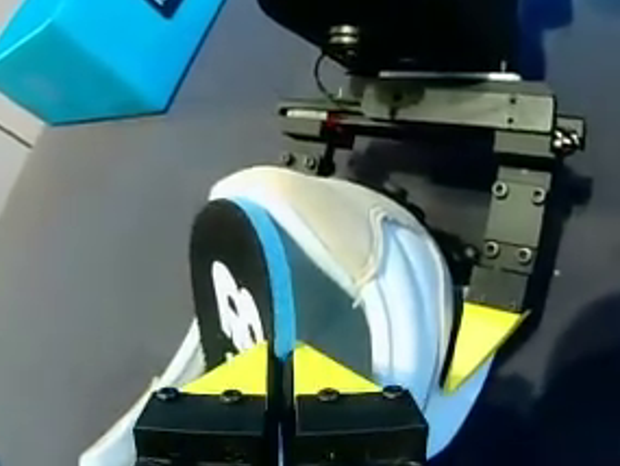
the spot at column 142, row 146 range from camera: 39.9 centimetres
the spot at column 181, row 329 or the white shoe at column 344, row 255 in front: the white shoe at column 344, row 255
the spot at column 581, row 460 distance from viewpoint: 14.5 centimetres
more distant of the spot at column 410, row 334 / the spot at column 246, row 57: the spot at column 246, row 57
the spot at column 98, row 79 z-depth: 37.1 centimetres
